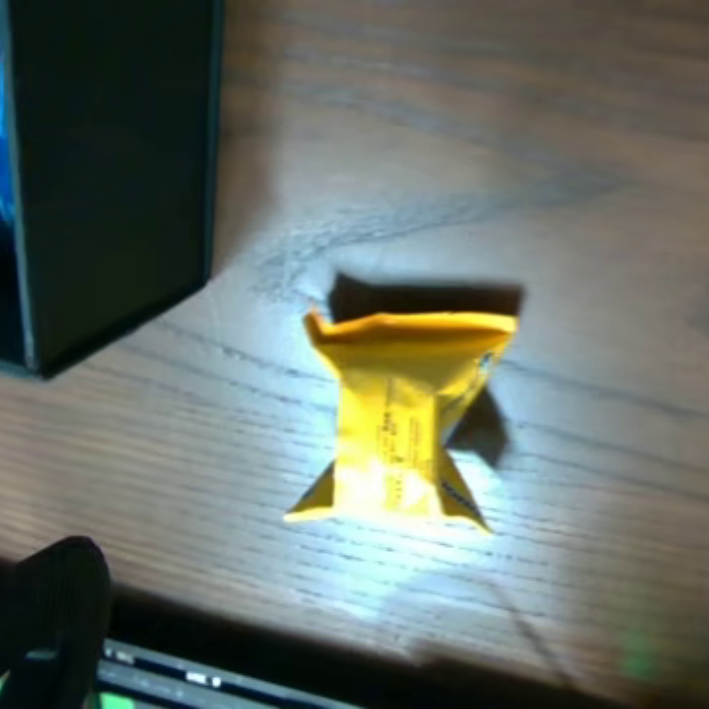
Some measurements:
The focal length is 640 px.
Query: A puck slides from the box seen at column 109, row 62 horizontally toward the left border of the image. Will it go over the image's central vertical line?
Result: no
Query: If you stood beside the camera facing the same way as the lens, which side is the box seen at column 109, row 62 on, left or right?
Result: left
